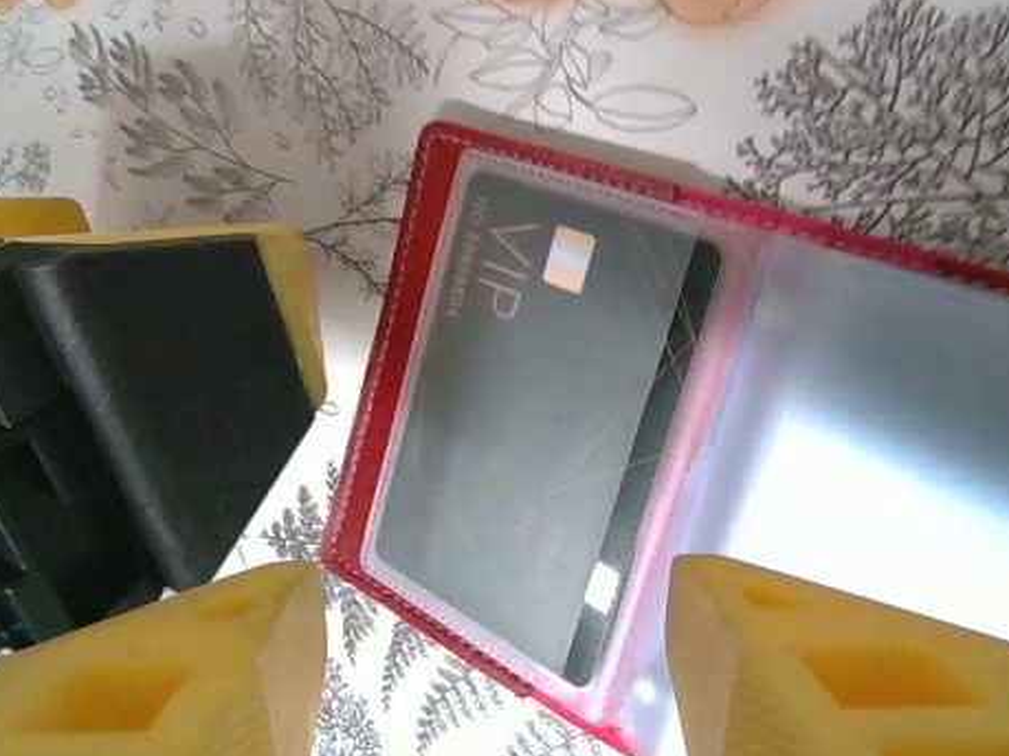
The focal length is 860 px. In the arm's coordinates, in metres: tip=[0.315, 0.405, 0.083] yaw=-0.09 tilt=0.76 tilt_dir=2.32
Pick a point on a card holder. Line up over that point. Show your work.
Card holder: at (744, 405)
Spot straight below the gripper: (725, 480)
Error right in the picture ≈ 0.004 m
Error up in the picture ≈ 0.013 m
Picture right, in the arm's axes = (cos(yaw), sin(yaw)) = (cos(-0.09), sin(-0.09)) = (0.996, -0.090)
Picture up, in the arm's axes = (-sin(yaw), cos(yaw)) = (0.090, 0.996)
Move = error right * picture right + error up * picture up = 0.004 * (0.996, -0.090) + 0.013 * (0.090, 0.996) = (0.005, 0.013) m
New position = tip + move = (0.315, 0.405) + (0.005, 0.013) = (0.320, 0.418) m
Length of the move = sqrt(0.005^2 + 0.013^2) = 0.014 m
Lined up before the move (within 0.02 m)? 0.014 < 0.02, so yes
